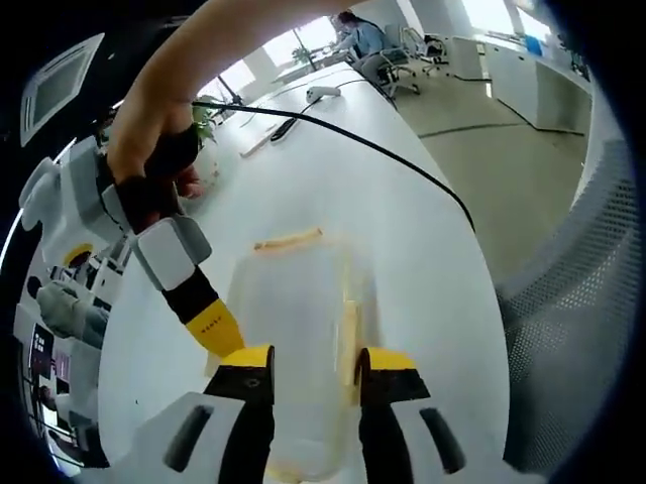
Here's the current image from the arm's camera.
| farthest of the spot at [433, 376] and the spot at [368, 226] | spot at [368, 226] |
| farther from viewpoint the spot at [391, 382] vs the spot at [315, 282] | spot at [315, 282] |
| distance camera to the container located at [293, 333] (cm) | 20.5 |
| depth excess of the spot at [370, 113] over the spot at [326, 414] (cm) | 25.3 |
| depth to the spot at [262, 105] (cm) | 102.9 |
